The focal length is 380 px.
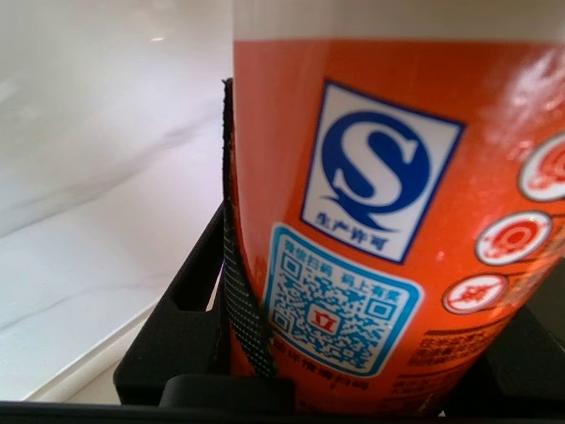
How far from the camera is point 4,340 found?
46.4 centimetres

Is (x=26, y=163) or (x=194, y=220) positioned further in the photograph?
(x=194, y=220)

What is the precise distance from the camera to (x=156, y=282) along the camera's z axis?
55.2 centimetres

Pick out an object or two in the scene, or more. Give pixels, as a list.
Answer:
- bottle [387,235]

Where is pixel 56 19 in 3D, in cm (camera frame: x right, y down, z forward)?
(-18.1, -15.5, 31.2)

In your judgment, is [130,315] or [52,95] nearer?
[52,95]

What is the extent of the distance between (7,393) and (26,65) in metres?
0.442

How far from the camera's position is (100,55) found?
34.4 centimetres

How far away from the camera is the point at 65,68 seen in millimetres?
335

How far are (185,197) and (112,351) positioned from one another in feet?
0.934

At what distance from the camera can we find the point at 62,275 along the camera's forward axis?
458 mm

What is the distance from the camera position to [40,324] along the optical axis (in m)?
0.481

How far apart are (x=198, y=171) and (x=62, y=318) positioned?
0.260 m

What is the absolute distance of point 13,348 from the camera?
1.573 ft

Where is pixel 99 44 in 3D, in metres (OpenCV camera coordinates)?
(-0.160, -0.147, 0.339)

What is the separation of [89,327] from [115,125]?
0.299 meters

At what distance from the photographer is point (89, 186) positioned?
16.23 inches
